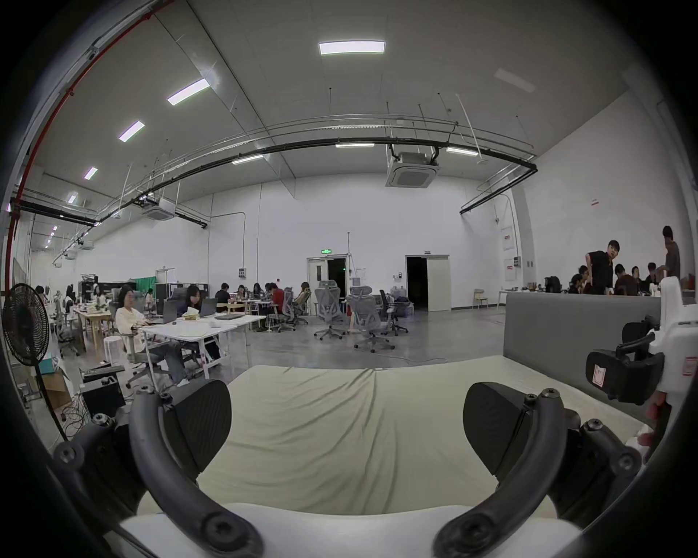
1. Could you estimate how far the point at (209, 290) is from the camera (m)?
The depth is 7.327 m.
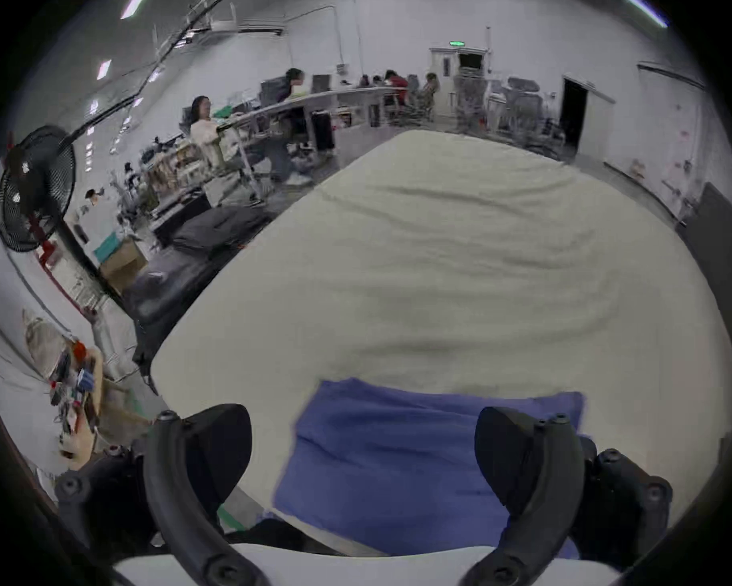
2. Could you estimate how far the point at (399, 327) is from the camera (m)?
The depth is 0.262 m.
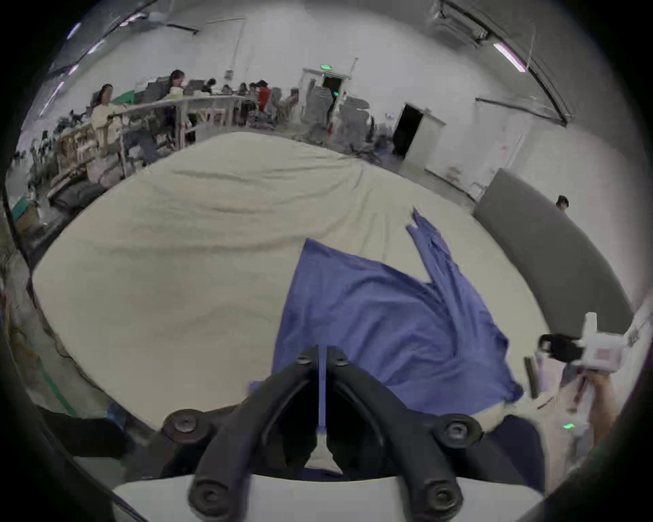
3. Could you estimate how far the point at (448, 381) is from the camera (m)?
The depth is 0.254 m.
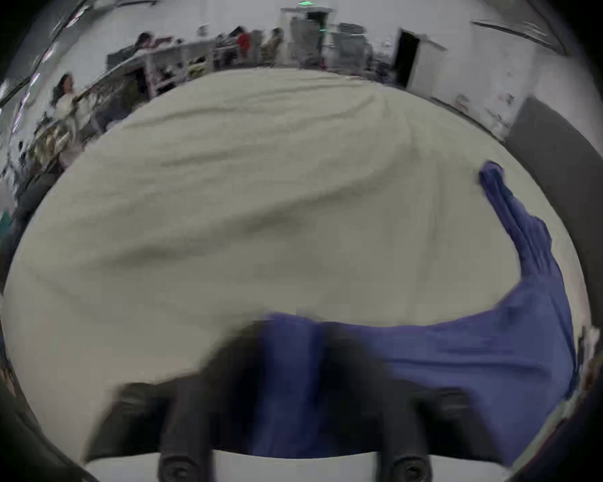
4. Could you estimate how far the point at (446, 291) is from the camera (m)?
The depth is 0.127 m.
